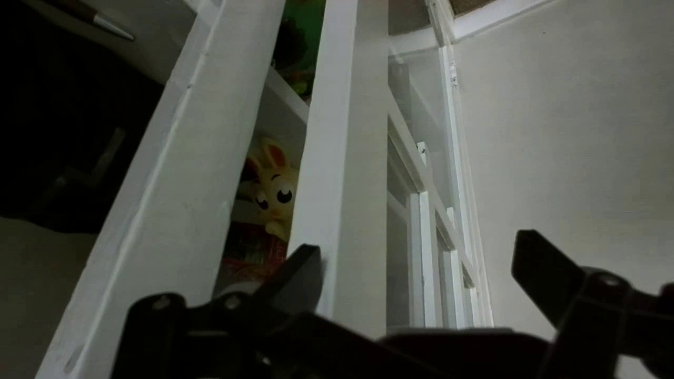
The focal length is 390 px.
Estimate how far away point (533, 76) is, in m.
0.758
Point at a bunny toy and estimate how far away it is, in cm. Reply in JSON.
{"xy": [277, 195], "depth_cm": 35.5}
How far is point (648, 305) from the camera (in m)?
0.113
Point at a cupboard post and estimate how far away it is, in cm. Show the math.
Position in the image: (210, 157)
Edges: (126, 174), (229, 219)
Size in pixels = sqrt((229 - 126)**2 + (219 - 174)**2) = 112 px
Real size ~ 5.0 cm
Distance from the camera = focal length * real size / size in pixels = 390 * 5.0 / 112 = 17.4 cm
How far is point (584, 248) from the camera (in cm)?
59.3
